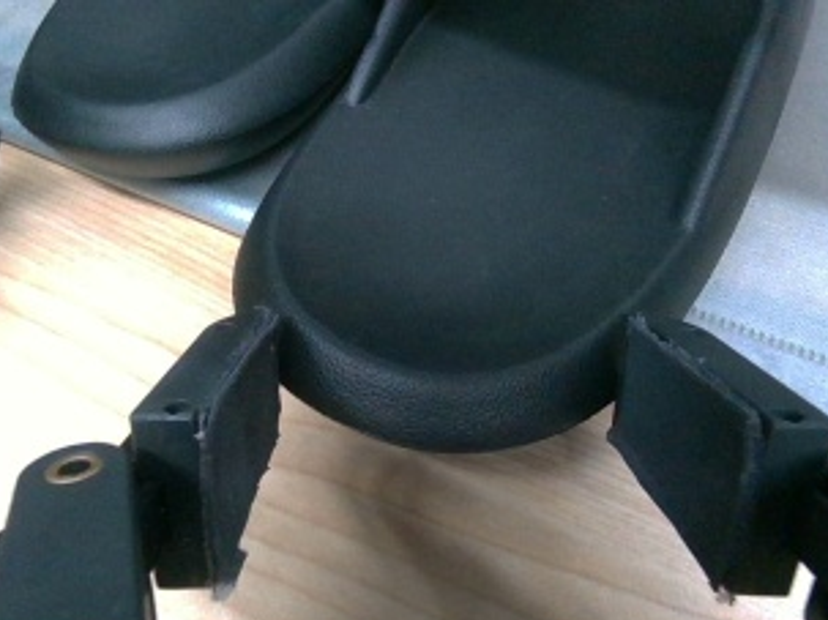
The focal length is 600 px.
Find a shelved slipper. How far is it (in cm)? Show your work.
Position in the image: (168, 86)
Endpoints: (15, 88), (337, 88)
Size in pixels = 337 − 15 = 322 px
Real size ≈ 8.2 cm
Distance = focal length × real size / size in pixels = 600 × 8.2 / 322 = 15.3 cm
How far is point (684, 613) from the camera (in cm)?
11.3
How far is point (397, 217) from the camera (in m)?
0.12
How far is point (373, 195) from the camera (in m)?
0.13
